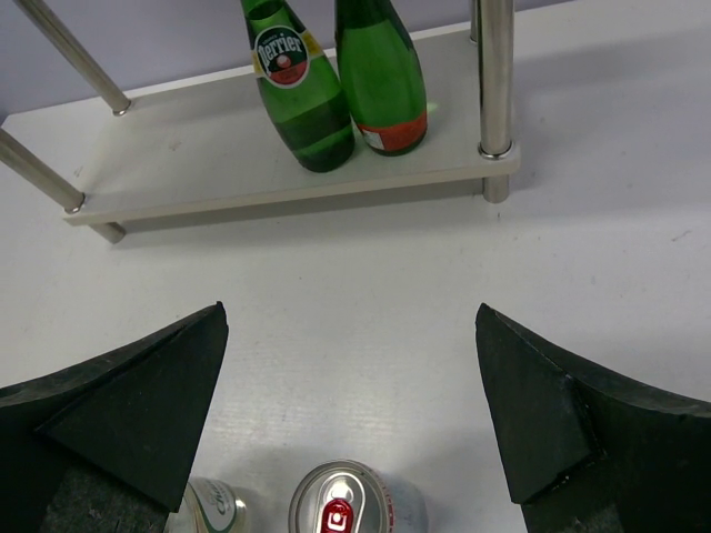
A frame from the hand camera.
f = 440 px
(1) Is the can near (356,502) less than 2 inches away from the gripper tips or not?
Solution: No
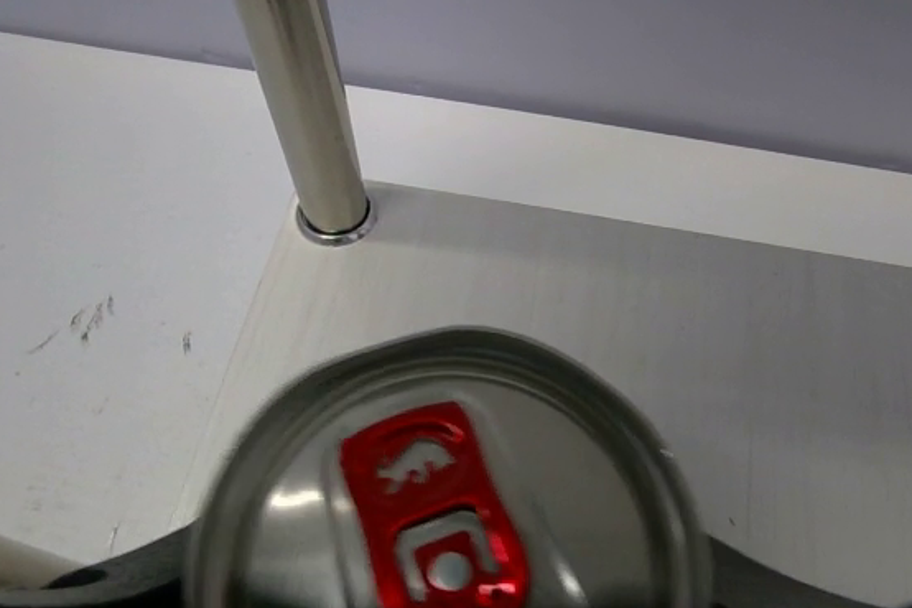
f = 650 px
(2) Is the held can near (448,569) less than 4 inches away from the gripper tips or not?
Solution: Yes
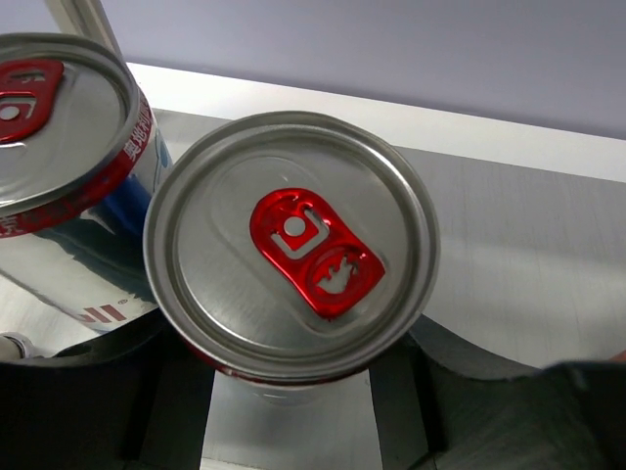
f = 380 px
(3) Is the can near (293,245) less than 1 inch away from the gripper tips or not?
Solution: No
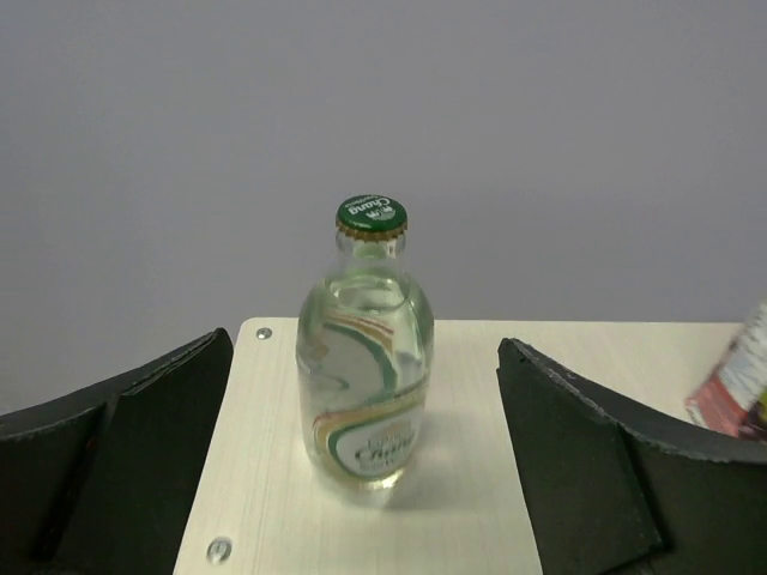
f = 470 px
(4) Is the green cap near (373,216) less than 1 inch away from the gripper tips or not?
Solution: No
